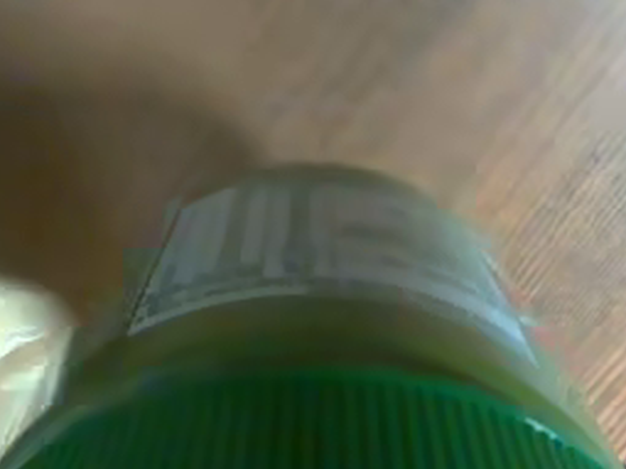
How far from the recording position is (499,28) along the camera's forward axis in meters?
0.153

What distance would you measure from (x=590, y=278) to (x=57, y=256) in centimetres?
11.6

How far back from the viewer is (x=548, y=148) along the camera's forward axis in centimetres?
16.1

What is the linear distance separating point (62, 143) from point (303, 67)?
53mm

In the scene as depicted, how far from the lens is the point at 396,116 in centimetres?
16.0

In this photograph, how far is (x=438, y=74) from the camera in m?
0.156

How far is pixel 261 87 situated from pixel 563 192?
0.065m

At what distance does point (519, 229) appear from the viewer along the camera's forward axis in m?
0.167

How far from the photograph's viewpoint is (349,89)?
0.159m

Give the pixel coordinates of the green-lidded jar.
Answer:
(300,440)

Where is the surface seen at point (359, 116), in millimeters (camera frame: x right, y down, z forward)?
(9, -24, 161)

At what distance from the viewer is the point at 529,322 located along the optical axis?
0.171 m

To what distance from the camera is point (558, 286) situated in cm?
17.1

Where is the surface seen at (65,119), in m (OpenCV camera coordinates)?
(-0.051, -0.024, 0.164)
